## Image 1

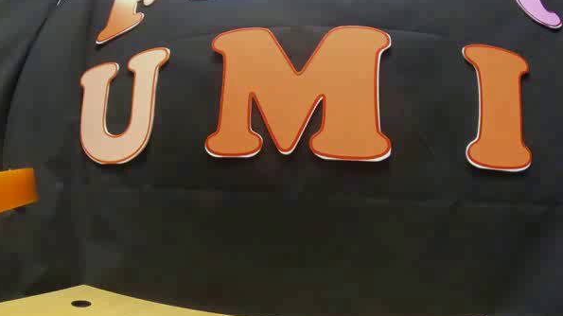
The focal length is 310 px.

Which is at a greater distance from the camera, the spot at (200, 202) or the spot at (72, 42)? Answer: The spot at (72, 42).
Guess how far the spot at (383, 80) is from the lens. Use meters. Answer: 0.525 metres.
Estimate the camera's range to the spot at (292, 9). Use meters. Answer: 0.572 metres.
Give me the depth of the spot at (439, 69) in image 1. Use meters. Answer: 0.503 metres.
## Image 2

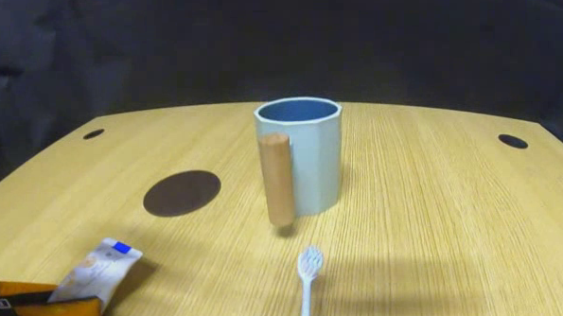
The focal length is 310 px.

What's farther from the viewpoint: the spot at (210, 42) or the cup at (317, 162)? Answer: The spot at (210, 42).
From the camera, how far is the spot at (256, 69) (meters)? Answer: 0.548 metres.
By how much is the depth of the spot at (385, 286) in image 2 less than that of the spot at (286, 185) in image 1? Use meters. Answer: 0.373 metres.
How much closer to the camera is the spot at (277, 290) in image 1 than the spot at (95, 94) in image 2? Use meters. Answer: 0.110 metres.
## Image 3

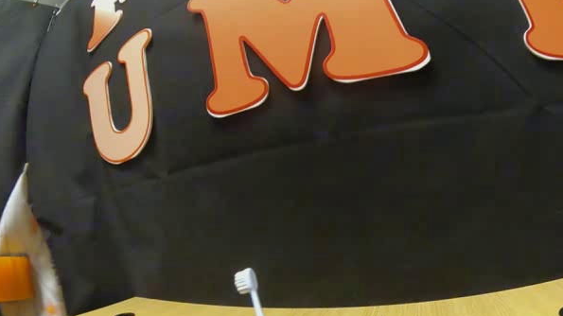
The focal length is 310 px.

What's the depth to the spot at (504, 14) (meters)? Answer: 0.292 metres.
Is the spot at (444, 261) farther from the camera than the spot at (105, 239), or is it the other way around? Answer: The spot at (105, 239).
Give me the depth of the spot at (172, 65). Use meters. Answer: 0.530 metres.
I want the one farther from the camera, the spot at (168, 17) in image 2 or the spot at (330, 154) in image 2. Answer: The spot at (168, 17) in image 2.
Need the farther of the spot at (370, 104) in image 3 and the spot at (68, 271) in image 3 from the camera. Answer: The spot at (68, 271) in image 3.
